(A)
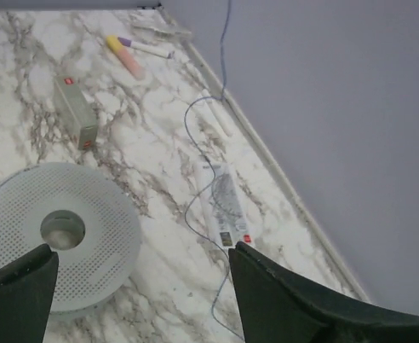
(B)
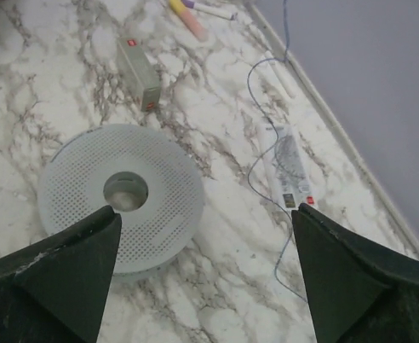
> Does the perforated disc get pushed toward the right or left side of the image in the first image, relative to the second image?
left
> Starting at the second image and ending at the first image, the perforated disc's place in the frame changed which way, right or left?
left
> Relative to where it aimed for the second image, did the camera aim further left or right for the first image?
right
